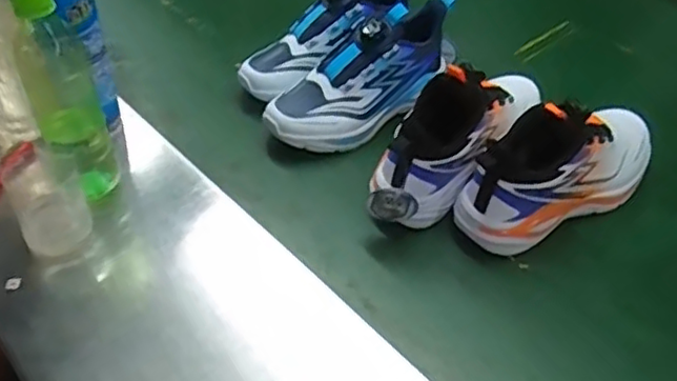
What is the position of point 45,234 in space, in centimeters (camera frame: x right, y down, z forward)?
(-26.4, 3.9, 60.3)

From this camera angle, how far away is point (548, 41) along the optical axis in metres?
0.94

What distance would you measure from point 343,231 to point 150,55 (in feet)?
1.30

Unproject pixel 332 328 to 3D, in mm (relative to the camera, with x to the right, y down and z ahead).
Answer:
(-5, 114, 551)

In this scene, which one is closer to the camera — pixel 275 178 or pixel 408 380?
pixel 408 380

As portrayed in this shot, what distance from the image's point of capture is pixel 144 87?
860 mm

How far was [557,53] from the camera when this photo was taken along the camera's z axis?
0.91m

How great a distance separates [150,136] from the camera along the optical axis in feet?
2.45

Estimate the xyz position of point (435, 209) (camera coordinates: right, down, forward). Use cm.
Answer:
(9.6, 1.9, 66.1)

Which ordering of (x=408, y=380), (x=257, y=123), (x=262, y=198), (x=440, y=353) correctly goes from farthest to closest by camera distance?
(x=257, y=123)
(x=262, y=198)
(x=440, y=353)
(x=408, y=380)

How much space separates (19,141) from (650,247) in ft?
2.15

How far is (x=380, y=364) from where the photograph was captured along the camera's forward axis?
1.741 ft

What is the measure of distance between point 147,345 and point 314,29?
424mm

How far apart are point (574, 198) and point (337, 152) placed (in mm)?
255

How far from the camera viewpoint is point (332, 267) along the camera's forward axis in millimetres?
647

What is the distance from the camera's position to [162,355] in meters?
0.53

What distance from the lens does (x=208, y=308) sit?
561 mm

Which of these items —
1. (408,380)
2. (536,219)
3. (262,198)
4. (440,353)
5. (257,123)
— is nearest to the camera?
(408,380)

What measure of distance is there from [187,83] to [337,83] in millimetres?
227

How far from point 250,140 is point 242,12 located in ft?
1.71

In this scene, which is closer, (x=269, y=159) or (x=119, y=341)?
(x=119, y=341)

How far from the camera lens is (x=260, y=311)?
1.842ft

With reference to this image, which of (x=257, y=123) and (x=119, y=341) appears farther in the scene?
(x=257, y=123)
